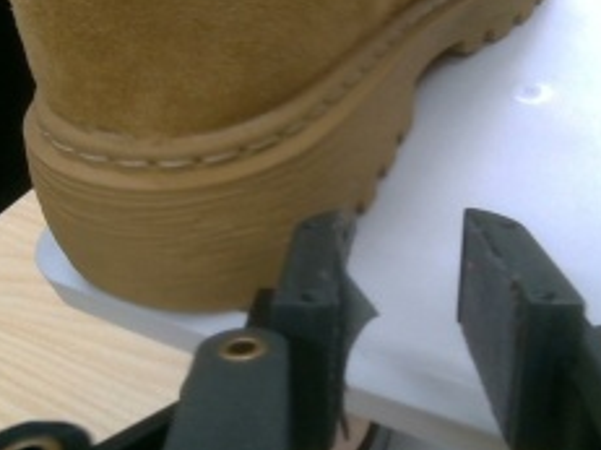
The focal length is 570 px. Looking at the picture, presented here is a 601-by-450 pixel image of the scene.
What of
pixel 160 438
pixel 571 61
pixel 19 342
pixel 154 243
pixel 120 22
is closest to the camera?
pixel 160 438

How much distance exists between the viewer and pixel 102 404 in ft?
1.094

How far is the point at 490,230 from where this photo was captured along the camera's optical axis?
8.8 cm

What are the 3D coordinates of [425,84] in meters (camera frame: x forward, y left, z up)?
(0.200, -0.045, 0.051)

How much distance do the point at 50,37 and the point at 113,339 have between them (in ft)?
0.909

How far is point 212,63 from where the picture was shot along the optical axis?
11.8 centimetres

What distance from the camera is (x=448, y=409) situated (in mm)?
92

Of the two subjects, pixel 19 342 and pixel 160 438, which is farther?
pixel 19 342

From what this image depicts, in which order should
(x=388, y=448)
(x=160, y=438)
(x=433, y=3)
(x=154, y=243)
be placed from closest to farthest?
(x=160, y=438)
(x=154, y=243)
(x=433, y=3)
(x=388, y=448)

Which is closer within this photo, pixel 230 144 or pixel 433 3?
pixel 230 144

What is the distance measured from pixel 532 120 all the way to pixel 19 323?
35.0 centimetres

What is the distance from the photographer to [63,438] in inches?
2.39

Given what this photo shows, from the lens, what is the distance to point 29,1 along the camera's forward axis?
4.63 inches

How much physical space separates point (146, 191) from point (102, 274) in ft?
0.105

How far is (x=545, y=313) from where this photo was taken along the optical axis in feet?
0.223

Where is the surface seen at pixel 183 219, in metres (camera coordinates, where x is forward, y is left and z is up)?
(0.129, 0.026, 0.001)

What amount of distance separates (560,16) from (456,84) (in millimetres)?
63

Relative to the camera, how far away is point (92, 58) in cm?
11.8

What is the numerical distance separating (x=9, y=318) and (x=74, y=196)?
30.7 cm

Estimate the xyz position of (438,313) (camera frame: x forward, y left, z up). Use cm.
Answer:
(11.6, -2.9, -1.8)

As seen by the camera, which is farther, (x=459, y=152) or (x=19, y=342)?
(x=19, y=342)

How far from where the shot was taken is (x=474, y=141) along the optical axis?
17.3 cm
